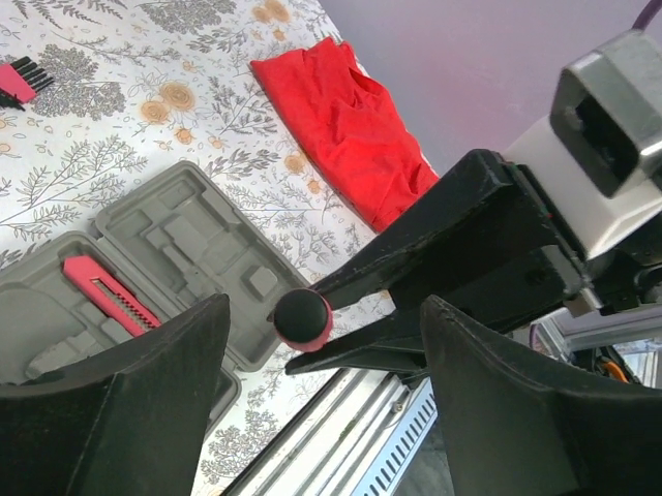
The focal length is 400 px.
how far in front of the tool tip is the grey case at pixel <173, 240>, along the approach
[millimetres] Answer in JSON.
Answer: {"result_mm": 174}
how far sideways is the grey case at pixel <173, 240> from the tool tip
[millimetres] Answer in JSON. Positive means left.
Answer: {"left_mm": 148}
